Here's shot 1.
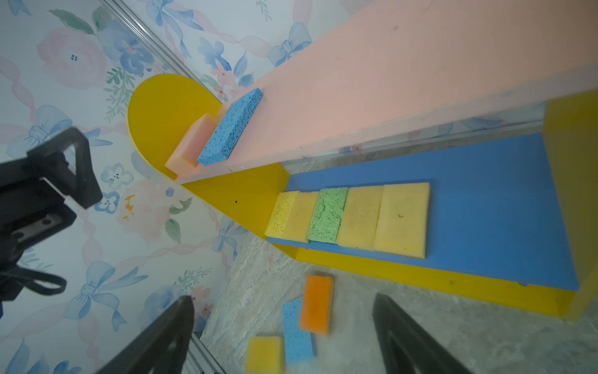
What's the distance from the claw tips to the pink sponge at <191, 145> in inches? 12.7
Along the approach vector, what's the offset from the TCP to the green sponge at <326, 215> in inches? 12.1
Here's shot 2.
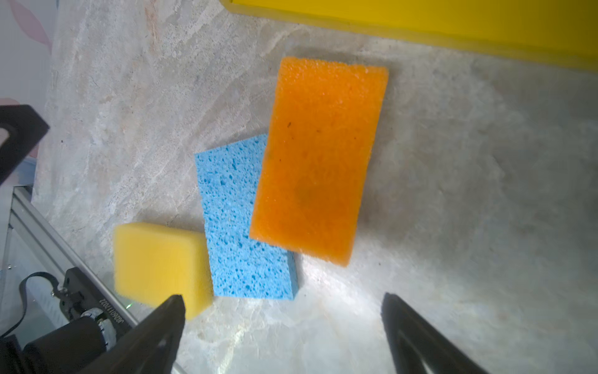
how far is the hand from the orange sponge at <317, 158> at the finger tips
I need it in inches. 3.2
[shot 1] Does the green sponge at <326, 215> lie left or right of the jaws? right
